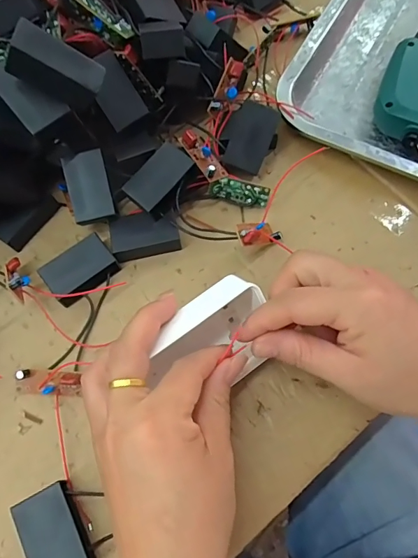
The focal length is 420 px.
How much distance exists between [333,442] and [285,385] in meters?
0.043

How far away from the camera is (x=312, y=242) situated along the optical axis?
300 millimetres

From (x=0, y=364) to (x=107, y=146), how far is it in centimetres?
16.7

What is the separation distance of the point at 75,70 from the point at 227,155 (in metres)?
0.121

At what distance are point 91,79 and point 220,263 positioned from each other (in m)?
0.142

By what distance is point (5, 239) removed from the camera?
0.976 ft

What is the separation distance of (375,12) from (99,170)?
303 millimetres

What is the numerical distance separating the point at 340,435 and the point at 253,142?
20.8 centimetres

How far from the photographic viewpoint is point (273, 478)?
0.246 m

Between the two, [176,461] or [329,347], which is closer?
[176,461]

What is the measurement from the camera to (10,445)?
0.850 ft

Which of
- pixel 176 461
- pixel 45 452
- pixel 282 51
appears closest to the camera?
pixel 176 461

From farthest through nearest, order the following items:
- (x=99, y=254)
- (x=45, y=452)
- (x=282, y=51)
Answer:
1. (x=282, y=51)
2. (x=99, y=254)
3. (x=45, y=452)

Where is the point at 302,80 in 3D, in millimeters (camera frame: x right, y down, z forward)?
(77, -164, 343)

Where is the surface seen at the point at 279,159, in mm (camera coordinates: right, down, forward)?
(56, -95, 330)

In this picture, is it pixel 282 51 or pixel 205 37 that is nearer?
pixel 205 37

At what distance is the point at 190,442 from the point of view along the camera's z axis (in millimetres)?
188

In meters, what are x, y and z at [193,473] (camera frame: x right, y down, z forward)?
(-0.007, 0.086, 0.184)

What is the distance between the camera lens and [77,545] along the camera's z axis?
8.73 inches

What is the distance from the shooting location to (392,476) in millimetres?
377

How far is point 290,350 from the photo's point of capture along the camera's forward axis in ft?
0.753

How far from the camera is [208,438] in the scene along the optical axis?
8.03 inches

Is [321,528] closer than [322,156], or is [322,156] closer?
[322,156]
